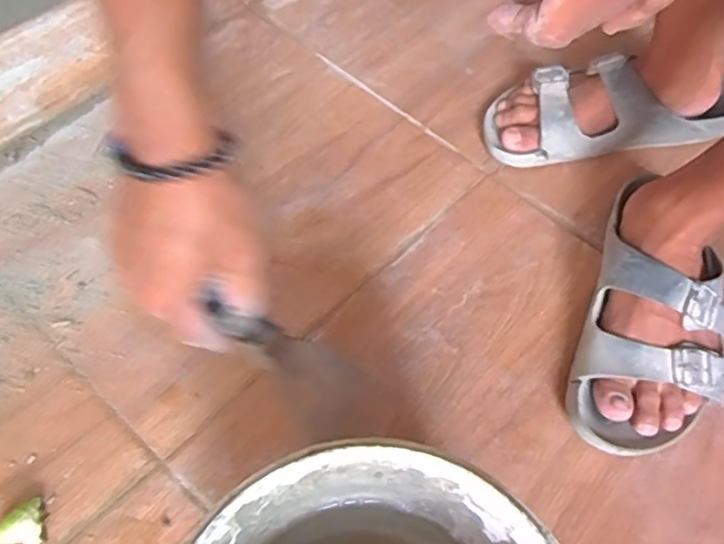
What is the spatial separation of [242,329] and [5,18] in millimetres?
381

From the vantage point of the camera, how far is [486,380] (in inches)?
19.81

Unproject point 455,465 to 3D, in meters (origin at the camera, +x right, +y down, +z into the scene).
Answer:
(0.043, 0.088, 0.282)

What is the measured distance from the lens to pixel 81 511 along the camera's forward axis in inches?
17.56

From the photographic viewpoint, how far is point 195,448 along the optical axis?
47.1 cm

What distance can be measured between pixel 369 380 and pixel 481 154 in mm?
267

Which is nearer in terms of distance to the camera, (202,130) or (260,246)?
(202,130)

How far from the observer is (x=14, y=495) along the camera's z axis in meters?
0.45

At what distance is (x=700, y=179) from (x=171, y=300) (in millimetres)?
386

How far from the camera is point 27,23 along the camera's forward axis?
0.57 metres

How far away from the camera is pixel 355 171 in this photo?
62.0 centimetres

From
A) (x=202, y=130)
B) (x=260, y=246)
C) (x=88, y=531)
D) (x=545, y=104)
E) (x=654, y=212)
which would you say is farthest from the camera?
(x=545, y=104)

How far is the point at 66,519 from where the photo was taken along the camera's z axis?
1.450 feet

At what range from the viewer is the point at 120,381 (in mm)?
497

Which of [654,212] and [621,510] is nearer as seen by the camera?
[621,510]

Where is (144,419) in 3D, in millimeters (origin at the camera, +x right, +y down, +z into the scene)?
(-166, 113, 482)

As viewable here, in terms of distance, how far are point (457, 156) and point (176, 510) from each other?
0.41 m

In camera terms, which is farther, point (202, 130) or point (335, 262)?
point (335, 262)

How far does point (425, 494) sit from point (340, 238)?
0.29 meters

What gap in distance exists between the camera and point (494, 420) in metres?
0.48

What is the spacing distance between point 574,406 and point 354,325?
0.19 metres

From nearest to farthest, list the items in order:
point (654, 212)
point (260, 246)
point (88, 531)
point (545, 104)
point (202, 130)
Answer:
1. point (202, 130)
2. point (260, 246)
3. point (88, 531)
4. point (654, 212)
5. point (545, 104)

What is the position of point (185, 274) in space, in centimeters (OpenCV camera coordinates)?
(-9.0, 0.1, 32.2)
